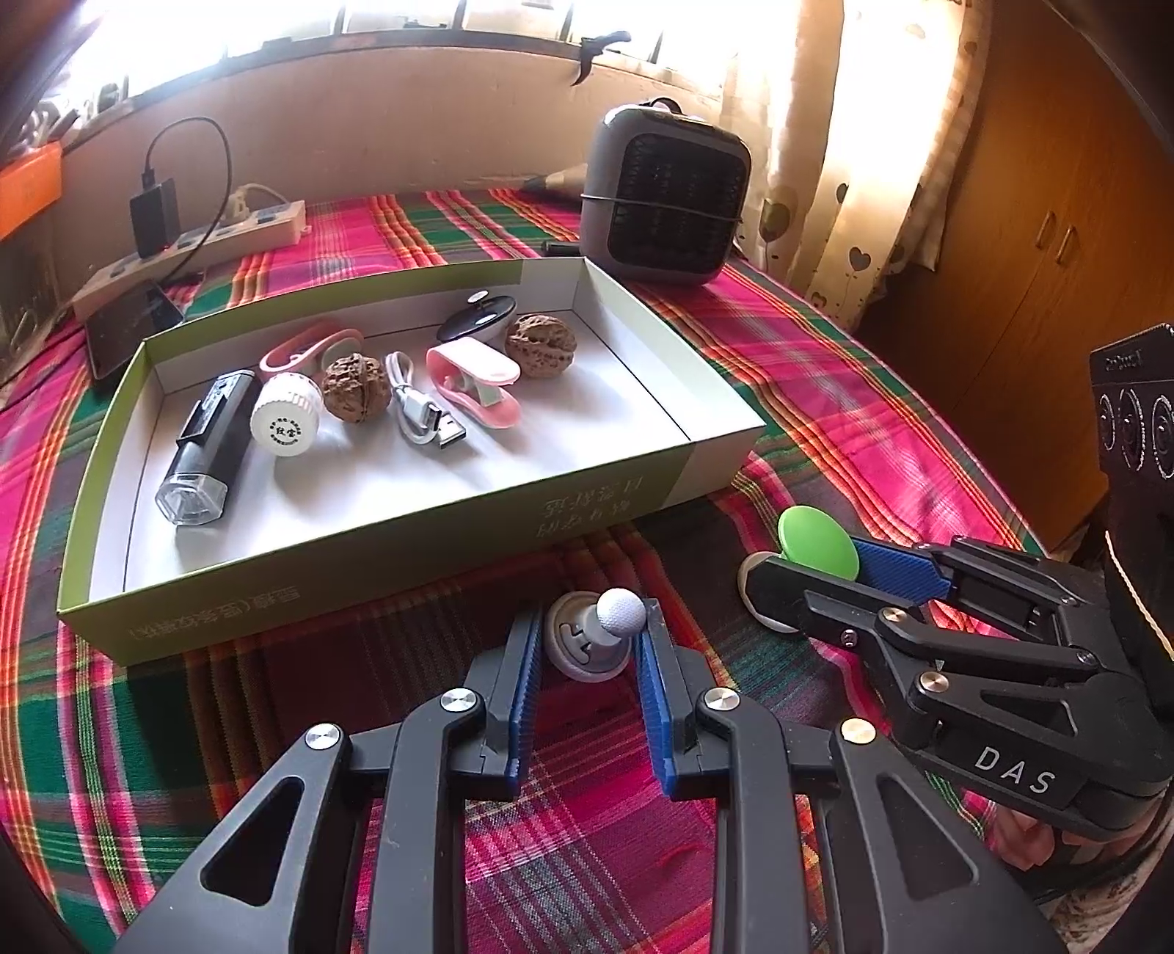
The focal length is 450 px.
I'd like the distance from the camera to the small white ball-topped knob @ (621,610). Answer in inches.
4in
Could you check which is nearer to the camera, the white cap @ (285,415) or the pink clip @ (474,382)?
The white cap
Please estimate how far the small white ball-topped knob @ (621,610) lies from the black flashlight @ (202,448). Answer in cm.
15cm
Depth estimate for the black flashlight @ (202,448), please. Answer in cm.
11cm
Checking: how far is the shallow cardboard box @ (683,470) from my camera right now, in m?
0.15m
